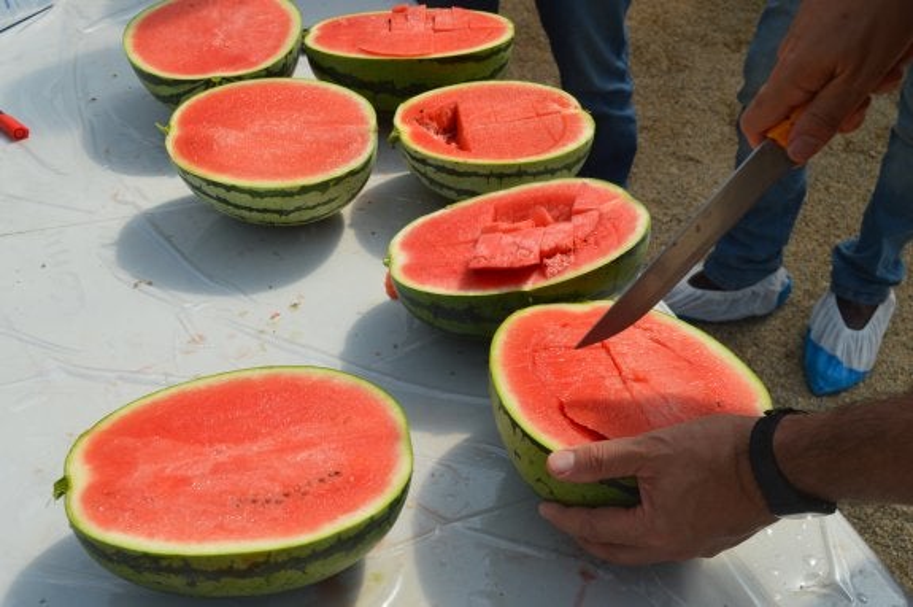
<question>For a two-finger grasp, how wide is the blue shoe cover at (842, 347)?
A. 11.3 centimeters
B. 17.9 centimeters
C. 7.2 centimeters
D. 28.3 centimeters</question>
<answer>A.</answer>
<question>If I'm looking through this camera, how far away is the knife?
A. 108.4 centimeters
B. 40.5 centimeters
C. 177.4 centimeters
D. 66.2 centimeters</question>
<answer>A.</answer>
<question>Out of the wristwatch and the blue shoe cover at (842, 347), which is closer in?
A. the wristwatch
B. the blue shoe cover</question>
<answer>A.</answer>
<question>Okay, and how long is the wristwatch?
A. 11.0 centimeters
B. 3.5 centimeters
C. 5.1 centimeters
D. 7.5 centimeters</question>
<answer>D.</answer>
